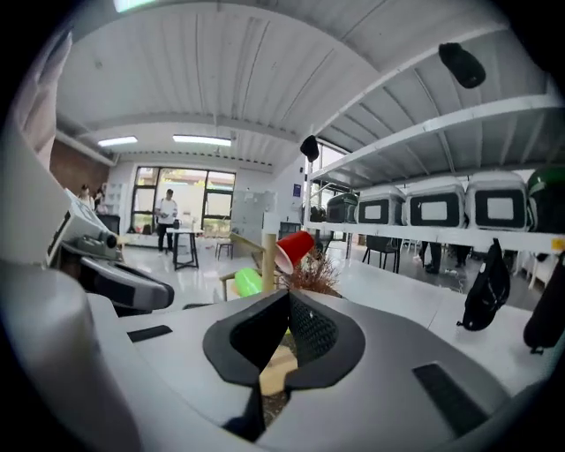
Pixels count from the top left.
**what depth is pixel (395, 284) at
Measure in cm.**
71.3 cm

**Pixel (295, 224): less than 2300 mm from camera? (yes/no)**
no

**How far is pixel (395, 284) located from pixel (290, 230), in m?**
3.953 m

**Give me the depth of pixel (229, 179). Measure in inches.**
161.0 in

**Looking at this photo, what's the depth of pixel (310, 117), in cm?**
201.7 cm

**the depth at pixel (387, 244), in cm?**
164.2 cm

